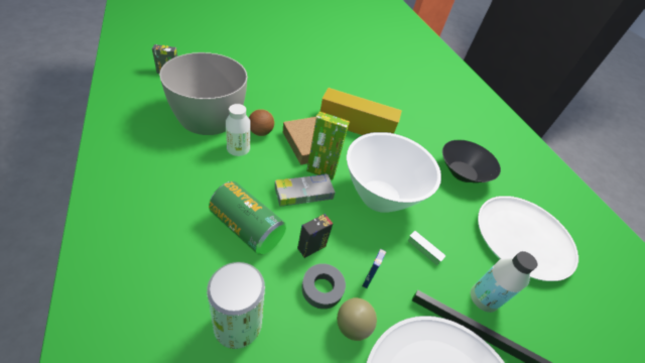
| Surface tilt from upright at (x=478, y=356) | 70 deg |
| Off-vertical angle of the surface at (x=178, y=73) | 7 deg |
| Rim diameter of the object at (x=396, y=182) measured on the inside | 6.4 inches |
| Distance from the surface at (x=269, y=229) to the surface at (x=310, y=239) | 2.6 inches |
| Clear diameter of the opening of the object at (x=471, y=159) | 5.0 inches |
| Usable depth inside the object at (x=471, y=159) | 1.5 inches |
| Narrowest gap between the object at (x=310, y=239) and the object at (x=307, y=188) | 3.0 inches |
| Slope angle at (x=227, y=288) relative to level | 0 deg |
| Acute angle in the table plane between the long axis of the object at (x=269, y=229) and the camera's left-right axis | 40 deg |
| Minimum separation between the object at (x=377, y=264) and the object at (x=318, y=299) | 1.2 inches |
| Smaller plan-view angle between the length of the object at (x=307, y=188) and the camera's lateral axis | 17 deg |
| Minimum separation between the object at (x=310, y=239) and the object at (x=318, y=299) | 1.0 inches |
